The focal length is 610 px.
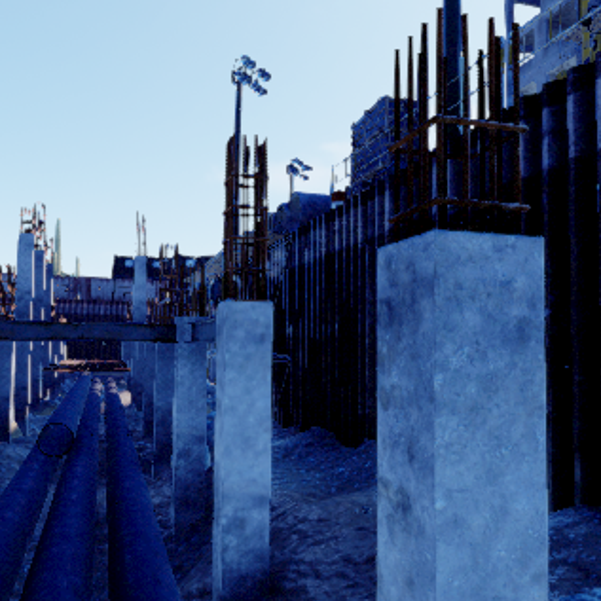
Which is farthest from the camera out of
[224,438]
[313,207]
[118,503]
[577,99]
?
[313,207]

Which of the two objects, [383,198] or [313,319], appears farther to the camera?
[313,319]

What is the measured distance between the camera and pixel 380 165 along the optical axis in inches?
629

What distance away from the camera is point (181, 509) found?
1207 cm

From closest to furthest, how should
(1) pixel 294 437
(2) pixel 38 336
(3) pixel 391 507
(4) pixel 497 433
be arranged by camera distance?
(4) pixel 497 433, (3) pixel 391 507, (2) pixel 38 336, (1) pixel 294 437

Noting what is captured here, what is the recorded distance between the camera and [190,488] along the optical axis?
39.9 ft

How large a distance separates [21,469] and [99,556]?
8.06ft

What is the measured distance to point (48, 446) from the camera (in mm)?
12624

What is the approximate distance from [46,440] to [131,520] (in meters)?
6.14

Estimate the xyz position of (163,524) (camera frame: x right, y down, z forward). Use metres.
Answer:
(-2.89, 4.72, 12.64)

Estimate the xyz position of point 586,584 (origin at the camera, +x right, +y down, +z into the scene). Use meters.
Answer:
(2.80, 2.80, 6.00)

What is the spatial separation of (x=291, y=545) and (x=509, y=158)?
6.76 m

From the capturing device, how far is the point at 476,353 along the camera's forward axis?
286cm

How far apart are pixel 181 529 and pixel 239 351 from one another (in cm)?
618

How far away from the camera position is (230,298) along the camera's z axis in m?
7.64

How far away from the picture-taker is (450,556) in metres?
2.75

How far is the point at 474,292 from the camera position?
288cm

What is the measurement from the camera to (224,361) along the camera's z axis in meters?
7.53

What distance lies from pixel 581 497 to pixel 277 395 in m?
14.1

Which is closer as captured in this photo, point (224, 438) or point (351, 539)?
point (224, 438)

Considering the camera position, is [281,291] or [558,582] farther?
[281,291]

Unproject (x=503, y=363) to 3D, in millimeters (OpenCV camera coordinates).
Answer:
(959, 300, 2902)

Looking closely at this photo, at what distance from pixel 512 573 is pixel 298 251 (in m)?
17.0
